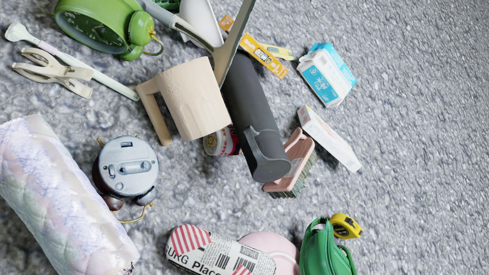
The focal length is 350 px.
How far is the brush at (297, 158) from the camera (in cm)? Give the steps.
Edge pixels: (306, 135), (273, 198)
Physical span across the view ≈ 13.3 cm
Span in the image = √((306 - 273)² + (198 - 135)²) = 71 px
Depth = focal length × physical span / span in the image = 350 × 13.3 / 71 = 65.6 cm
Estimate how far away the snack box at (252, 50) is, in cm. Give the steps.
Edge pixels: (222, 17), (288, 70)
Physical span across the view ≈ 15.6 cm
Span in the image = √((288 - 222)² + (70 - 17)²) = 85 px
Depth = focal length × physical span / span in the image = 350 × 15.6 / 85 = 64.2 cm
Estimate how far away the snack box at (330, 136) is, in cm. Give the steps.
Edge pixels: (297, 110), (359, 168)
Physical span across the view ≈ 17.9 cm
Span in the image = √((359 - 297)² + (168 - 110)²) = 85 px
Depth = focal length × physical span / span in the image = 350 × 17.9 / 85 = 73.7 cm
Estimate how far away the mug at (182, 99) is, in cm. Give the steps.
Edge pixels: (148, 116), (219, 89)
Physical span across the view ≈ 11.4 cm
Span in the image = √((219 - 148)² + (116 - 89)²) = 76 px
Depth = focal length × physical span / span in the image = 350 × 11.4 / 76 = 52.5 cm
